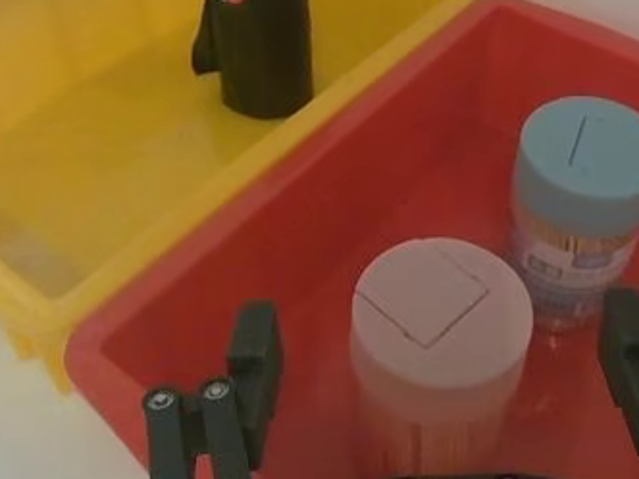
what is distance of pixel (79, 420) to the camera

Around 28.7cm

Who's closer to the camera, pixel (445, 368) or pixel (561, 164)?

Pixel (445, 368)

Find the depth of the pink-lidded jar.

Around 19.8cm

Point to a blue-lidded jar, then give the depth in centimetres.

(586, 208), 23.3cm

